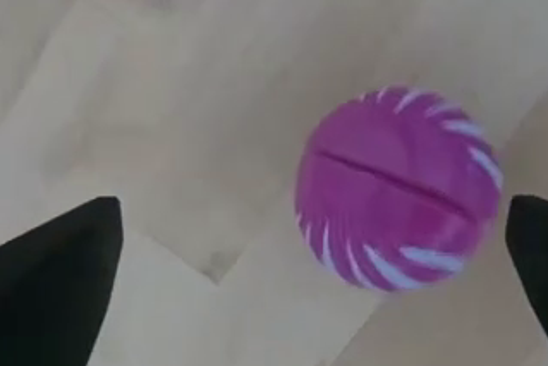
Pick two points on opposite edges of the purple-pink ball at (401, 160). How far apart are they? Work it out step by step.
True size ≈ 5.1 cm
Edges: (383, 289), (411, 90)
Apparent size = √((411 - 383)² + (289 - 90)²) = 201 px
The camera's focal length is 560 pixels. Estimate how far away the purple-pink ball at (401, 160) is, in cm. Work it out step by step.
Distance = focal length × true size / apparent size = 560 × 5.1 / 201 = 14.2 cm
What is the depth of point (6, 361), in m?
0.069
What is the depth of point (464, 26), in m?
0.165
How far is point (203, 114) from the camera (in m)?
0.180
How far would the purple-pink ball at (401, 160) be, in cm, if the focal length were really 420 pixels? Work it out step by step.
Distance = focal length × true size / apparent size = 420 × 5.1 / 201 = 10.7 cm
